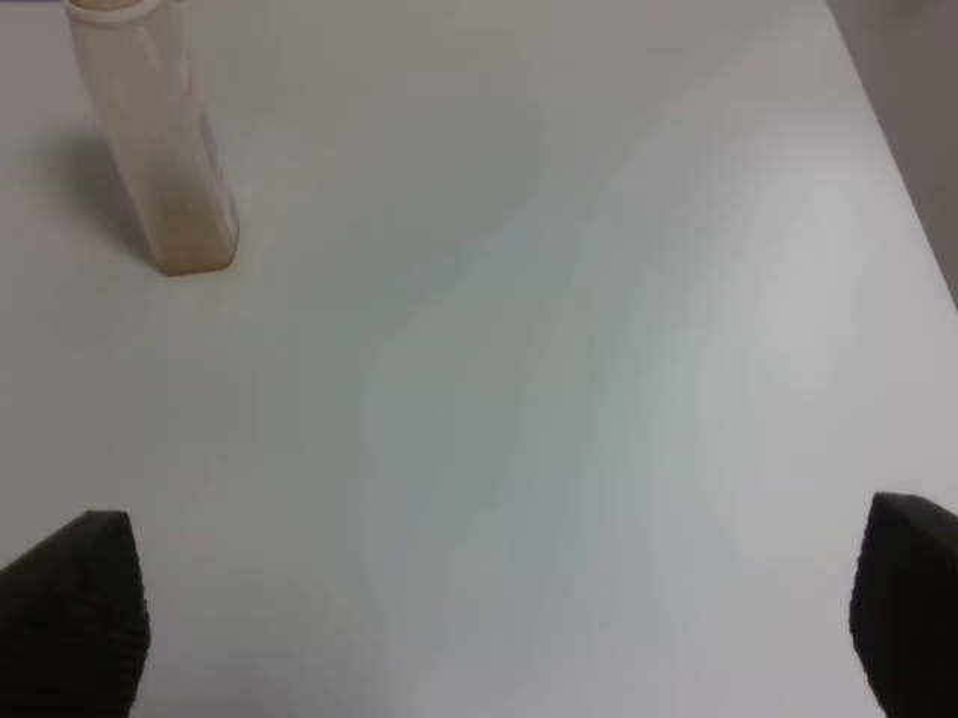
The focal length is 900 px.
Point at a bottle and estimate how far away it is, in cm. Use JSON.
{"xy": [127, 41], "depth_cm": 36.3}
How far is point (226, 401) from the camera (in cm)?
40.8
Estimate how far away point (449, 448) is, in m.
0.40
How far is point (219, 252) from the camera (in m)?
0.45
